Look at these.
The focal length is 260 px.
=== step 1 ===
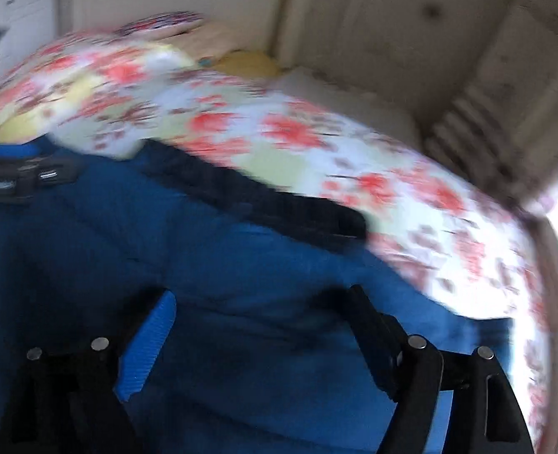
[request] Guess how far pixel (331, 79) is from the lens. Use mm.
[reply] 848 millimetres
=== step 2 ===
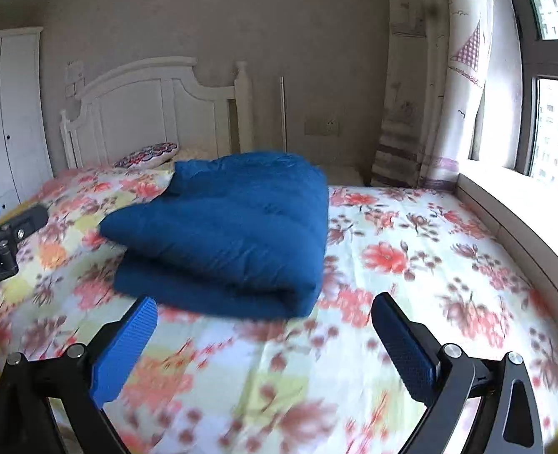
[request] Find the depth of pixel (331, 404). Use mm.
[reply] 188 millimetres
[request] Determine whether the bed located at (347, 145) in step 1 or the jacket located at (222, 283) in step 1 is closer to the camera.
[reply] the jacket
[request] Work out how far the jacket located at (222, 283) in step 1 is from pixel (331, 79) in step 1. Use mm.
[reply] 959 millimetres
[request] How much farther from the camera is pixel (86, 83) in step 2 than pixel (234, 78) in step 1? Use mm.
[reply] 866 millimetres
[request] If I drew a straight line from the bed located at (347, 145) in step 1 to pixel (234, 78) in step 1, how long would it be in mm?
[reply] 208 millimetres
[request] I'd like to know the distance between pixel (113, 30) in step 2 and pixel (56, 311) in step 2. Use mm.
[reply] 1754 millimetres
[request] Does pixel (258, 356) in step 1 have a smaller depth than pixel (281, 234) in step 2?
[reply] yes
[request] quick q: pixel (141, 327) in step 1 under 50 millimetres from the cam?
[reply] no
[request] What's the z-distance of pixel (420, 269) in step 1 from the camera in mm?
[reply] 211 millimetres
